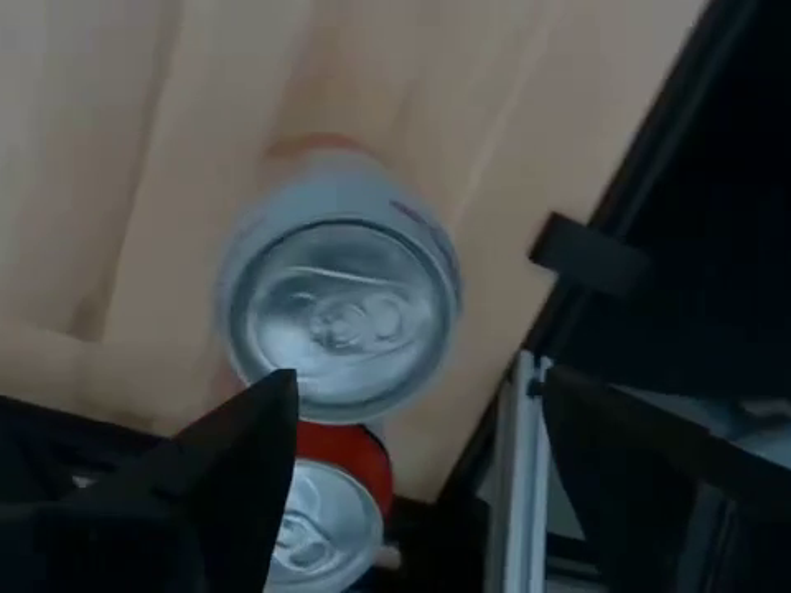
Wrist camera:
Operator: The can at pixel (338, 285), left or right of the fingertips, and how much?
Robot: 0.7 inches to the left
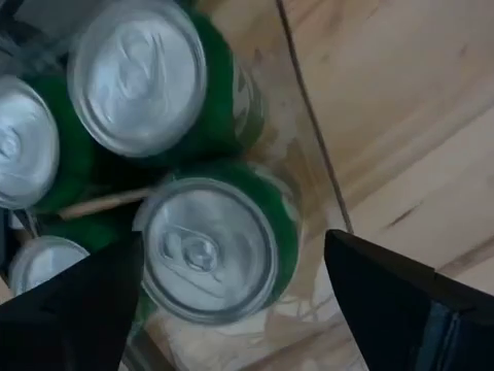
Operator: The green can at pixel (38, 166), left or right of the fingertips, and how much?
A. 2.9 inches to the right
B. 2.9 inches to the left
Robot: B
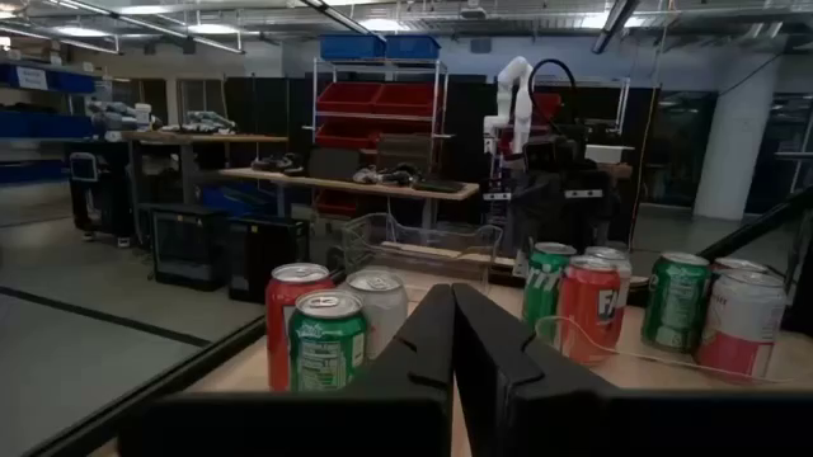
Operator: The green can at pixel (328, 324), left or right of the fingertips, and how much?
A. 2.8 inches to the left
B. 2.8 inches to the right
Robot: A
